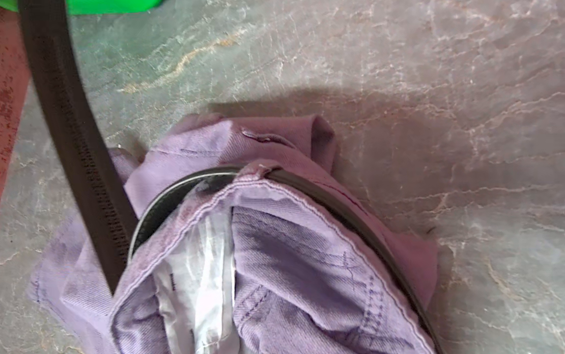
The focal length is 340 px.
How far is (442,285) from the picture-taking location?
21.7 centimetres

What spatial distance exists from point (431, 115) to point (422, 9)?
78 mm

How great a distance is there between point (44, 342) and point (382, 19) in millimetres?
505

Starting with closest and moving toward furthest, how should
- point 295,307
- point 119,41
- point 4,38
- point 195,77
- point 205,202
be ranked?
point 205,202 < point 295,307 < point 195,77 < point 119,41 < point 4,38

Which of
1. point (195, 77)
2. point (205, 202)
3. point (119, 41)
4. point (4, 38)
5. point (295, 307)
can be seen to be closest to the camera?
point (205, 202)

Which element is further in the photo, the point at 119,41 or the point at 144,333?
the point at 119,41

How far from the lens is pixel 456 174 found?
22.9cm

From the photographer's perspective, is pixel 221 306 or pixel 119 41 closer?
pixel 221 306

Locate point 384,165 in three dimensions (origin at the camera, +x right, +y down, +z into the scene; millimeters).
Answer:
(77, -7, 255)

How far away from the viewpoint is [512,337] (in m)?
0.19

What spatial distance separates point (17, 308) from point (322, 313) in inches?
18.73

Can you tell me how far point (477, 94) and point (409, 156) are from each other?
0.190 ft

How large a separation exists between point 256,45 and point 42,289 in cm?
35.4

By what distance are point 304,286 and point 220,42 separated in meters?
0.26

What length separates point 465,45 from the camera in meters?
0.25

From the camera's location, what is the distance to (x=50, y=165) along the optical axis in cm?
48.9

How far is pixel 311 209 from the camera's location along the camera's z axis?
0.524 feet

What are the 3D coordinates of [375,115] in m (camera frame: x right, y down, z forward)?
(0.072, -0.043, 0.268)

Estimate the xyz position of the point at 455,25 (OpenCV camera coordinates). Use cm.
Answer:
(12.5, -9.9, 25.3)

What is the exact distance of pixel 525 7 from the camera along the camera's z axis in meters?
0.23

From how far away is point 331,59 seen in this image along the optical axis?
0.981 ft

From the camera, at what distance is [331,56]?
0.982ft
